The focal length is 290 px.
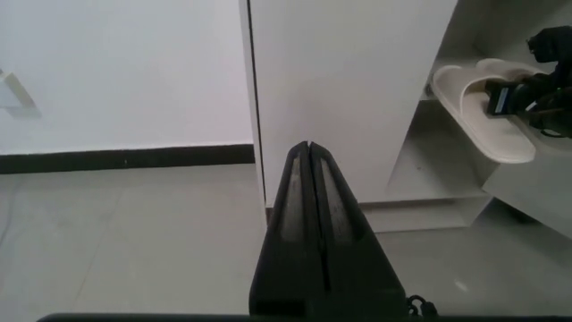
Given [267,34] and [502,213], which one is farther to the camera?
[502,213]

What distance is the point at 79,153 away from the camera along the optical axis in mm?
597

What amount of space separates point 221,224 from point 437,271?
0.407m

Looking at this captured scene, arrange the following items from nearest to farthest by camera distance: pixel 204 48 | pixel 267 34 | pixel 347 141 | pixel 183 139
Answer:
pixel 267 34 → pixel 347 141 → pixel 204 48 → pixel 183 139

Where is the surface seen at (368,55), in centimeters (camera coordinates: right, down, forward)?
(8.4, -10.7, 28.7)

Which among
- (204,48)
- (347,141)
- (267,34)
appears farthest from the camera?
(204,48)

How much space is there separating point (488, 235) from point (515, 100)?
1.229 feet

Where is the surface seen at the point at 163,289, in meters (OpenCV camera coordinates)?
(-0.204, 0.211, 0.485)

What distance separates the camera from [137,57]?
0.479m

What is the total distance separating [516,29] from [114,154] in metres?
0.732

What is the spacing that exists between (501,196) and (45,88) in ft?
2.599

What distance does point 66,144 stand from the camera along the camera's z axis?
0.587 meters

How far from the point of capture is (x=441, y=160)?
0.520 metres

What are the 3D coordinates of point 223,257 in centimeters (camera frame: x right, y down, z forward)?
(-10.8, 16.7, 52.0)

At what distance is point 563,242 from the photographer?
21.80 inches

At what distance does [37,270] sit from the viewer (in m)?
0.506

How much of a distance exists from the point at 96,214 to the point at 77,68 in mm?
276

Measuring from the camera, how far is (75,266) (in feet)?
1.671

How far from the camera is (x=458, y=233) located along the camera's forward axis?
1.858ft

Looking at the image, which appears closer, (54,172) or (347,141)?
(347,141)

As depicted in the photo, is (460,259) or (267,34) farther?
(460,259)

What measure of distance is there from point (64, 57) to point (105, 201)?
278 millimetres

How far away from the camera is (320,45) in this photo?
274mm
